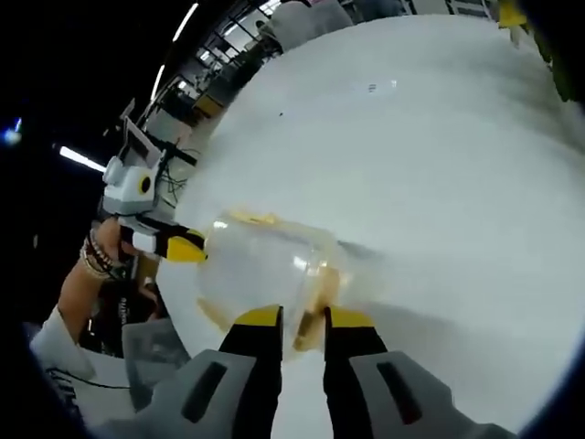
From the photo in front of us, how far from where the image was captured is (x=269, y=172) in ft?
1.077

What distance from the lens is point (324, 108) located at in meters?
0.307

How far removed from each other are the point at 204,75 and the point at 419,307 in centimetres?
623.7

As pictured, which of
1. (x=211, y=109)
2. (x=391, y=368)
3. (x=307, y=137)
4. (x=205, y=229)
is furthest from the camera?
(x=211, y=109)

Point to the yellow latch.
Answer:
(309, 328)

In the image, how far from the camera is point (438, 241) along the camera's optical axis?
0.462ft

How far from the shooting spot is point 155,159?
638 millimetres

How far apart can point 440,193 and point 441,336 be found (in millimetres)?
132

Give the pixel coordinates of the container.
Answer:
[261,264]

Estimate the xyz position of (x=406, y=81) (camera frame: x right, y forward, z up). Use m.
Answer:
(0.172, 0.216, 0.229)

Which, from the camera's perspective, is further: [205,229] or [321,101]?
[205,229]

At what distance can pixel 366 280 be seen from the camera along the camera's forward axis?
0.172 meters

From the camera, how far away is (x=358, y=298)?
0.555ft

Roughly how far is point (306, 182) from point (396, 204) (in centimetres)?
12.9

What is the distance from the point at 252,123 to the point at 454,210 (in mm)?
506

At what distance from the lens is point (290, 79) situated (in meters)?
0.472

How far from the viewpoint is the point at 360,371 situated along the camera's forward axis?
1.88 inches

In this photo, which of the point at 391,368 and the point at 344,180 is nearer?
the point at 391,368

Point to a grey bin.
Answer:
(152, 353)

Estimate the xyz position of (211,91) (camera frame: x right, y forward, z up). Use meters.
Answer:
(-2.246, 3.711, 3.320)
